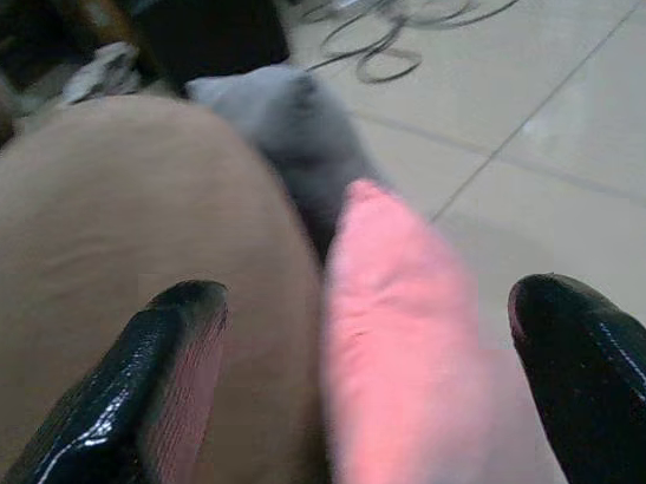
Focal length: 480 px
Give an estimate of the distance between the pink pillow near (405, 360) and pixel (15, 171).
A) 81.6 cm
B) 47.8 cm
B) 47.8 cm
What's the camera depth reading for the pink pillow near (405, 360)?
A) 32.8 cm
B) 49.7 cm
A) 32.8 cm
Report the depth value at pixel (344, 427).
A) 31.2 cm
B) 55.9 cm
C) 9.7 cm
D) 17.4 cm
A) 31.2 cm
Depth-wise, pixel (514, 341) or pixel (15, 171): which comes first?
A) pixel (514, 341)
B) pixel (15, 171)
A) pixel (514, 341)
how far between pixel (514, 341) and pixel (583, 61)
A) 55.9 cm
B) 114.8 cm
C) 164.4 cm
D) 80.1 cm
B) 114.8 cm
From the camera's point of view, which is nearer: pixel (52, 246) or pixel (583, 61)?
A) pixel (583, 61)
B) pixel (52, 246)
B) pixel (52, 246)
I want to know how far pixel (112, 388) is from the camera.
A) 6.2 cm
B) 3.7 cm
A) 6.2 cm
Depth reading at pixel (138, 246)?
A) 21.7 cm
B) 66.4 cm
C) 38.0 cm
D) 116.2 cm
C) 38.0 cm
